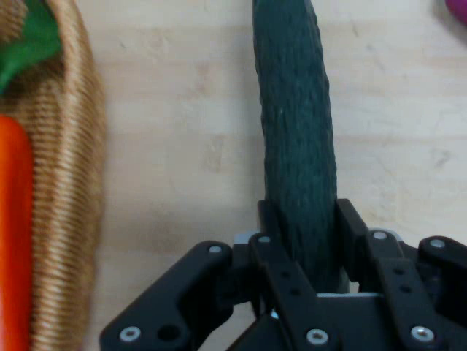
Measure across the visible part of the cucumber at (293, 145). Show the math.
True span ~ 3.0 cm
Endpoints: (265, 148), (333, 142)
Span in pixels = sqrt((333 - 265)**2 + (148 - 142)**2) = 68 px
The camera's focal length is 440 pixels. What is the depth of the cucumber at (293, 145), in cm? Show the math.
Distance from the camera = focal length * true span / span in pixels = 440 * 3.0 / 68 = 19.4 cm
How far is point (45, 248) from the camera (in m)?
0.259
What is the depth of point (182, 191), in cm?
25.7
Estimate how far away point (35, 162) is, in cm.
27.1
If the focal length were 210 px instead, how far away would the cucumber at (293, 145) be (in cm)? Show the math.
Distance from the camera = focal length * true span / span in pixels = 210 * 3.0 / 68 = 9.3 cm
